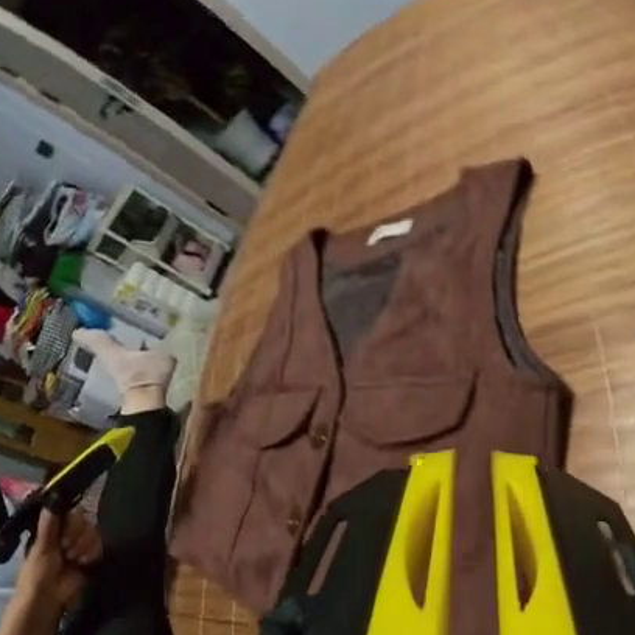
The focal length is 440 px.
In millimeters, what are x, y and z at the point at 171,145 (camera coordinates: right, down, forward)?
(-750, -868, 2201)

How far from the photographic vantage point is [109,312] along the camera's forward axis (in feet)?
9.93

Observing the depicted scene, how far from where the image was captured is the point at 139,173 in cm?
293.7

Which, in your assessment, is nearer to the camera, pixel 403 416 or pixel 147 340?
pixel 403 416

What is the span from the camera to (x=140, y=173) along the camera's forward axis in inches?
115.53

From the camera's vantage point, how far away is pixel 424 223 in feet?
1.67

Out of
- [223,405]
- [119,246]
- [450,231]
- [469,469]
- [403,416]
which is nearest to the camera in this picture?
[469,469]

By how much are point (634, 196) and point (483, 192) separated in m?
0.16

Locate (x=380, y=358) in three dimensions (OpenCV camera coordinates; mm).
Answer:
(61, 39, 430)

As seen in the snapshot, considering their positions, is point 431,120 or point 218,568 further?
point 431,120

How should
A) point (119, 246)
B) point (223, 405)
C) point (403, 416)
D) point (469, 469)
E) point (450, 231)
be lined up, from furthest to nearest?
point (119, 246) → point (223, 405) → point (450, 231) → point (403, 416) → point (469, 469)

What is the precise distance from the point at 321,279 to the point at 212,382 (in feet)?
0.85

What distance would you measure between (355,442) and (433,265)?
19.1 centimetres

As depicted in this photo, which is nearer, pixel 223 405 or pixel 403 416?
pixel 403 416

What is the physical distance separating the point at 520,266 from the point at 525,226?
0.168ft

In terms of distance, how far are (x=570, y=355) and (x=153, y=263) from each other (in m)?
3.01

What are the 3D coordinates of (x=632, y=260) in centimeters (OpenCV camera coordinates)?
(23.2, -6.2, 28.4)

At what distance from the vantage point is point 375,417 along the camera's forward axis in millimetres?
389

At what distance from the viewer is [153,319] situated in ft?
10.10

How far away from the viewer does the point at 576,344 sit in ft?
0.93

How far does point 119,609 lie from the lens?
517 mm

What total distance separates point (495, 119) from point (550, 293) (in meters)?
0.33

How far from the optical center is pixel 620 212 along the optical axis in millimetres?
317
